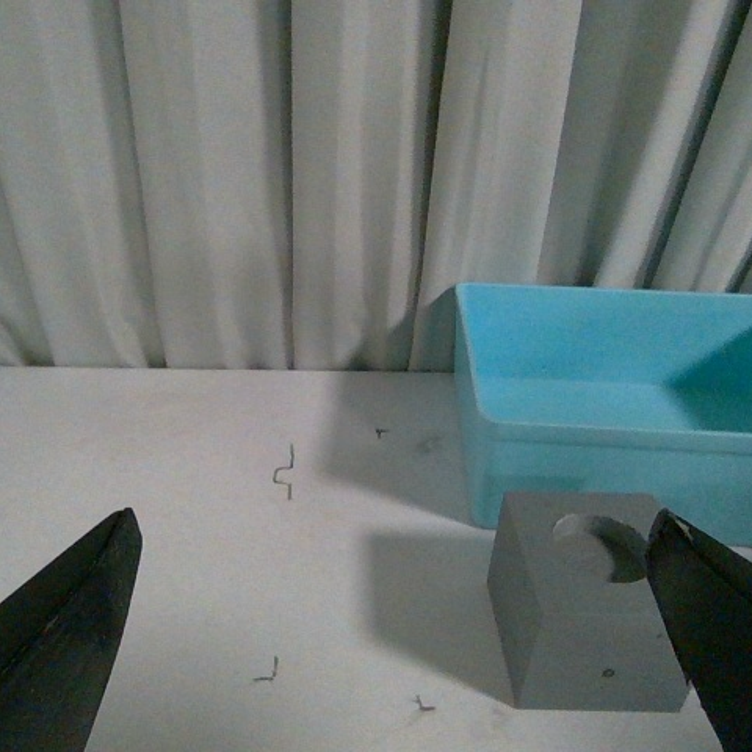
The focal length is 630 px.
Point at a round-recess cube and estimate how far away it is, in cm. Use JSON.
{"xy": [582, 602], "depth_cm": 30.6}
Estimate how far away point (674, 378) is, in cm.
61.9
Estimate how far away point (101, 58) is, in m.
0.496
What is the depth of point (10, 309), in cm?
62.8
